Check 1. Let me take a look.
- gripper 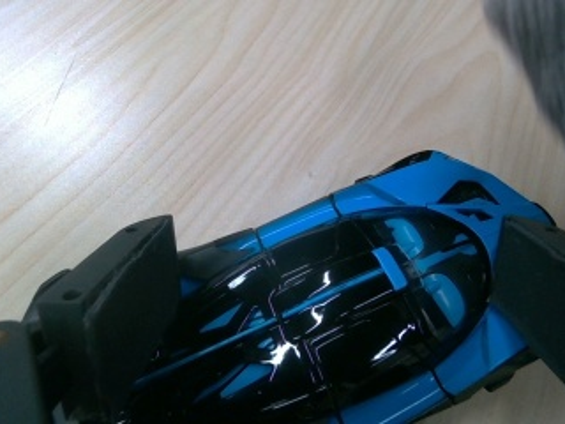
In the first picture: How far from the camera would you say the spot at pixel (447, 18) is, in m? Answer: 0.196 m.
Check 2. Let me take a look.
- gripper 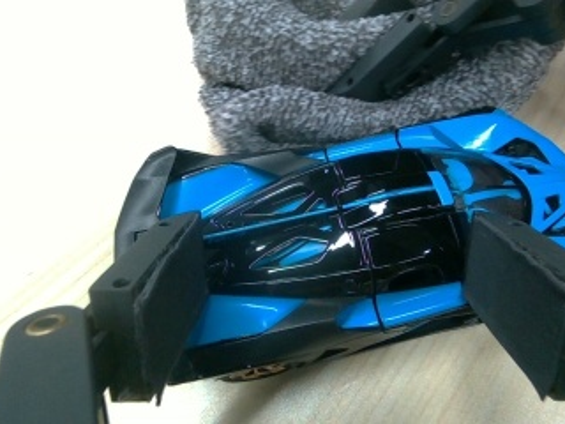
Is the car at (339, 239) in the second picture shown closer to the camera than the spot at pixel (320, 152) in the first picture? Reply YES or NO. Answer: YES.
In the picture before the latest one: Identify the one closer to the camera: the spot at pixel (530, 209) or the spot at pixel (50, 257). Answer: The spot at pixel (530, 209).
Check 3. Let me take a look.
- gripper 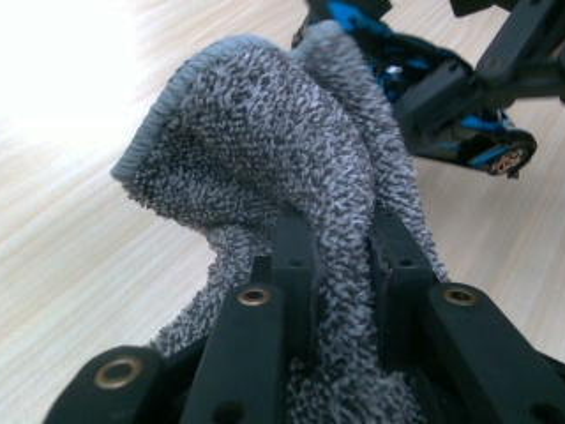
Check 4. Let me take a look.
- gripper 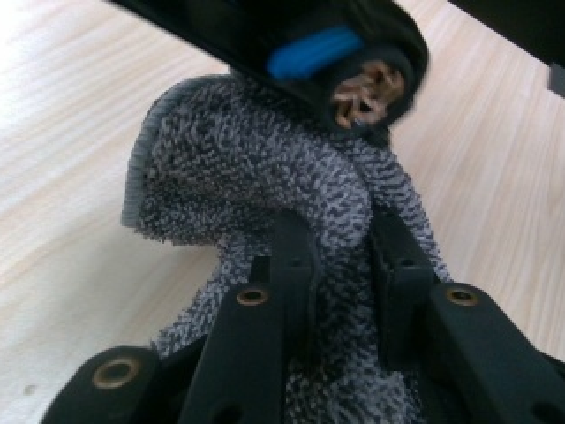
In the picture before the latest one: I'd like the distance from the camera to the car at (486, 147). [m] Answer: 0.176 m.
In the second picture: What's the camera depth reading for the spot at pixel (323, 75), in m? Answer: 0.135 m.
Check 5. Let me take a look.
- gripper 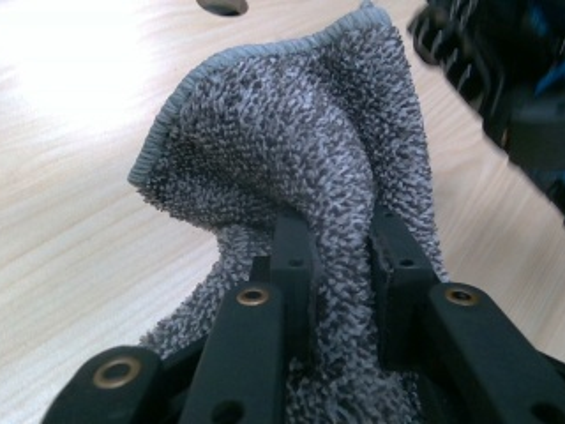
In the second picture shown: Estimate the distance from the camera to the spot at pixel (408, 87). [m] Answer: 0.133 m.
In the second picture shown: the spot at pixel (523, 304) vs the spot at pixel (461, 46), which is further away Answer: The spot at pixel (461, 46).
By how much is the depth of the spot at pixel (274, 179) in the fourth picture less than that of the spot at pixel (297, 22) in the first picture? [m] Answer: 0.110 m.
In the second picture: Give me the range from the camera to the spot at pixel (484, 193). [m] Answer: 0.102 m.
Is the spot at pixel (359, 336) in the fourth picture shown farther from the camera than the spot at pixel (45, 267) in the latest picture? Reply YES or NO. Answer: NO.
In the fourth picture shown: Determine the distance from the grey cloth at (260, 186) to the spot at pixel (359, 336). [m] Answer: 0.041 m.
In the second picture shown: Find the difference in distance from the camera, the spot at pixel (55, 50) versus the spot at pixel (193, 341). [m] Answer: 0.112 m.
